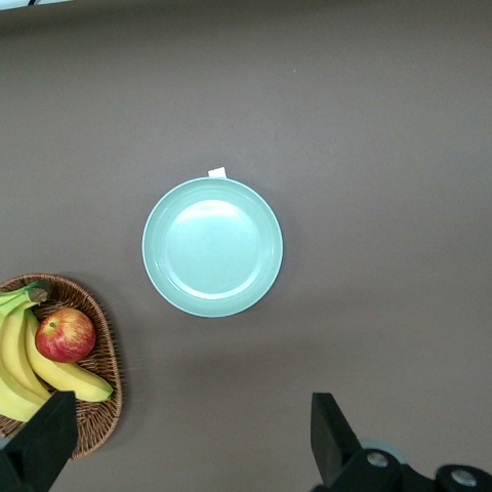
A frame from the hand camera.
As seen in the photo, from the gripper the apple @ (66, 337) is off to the left.
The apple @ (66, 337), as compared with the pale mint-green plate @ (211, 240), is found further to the left in the image.
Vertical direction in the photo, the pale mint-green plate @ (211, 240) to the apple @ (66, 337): down.
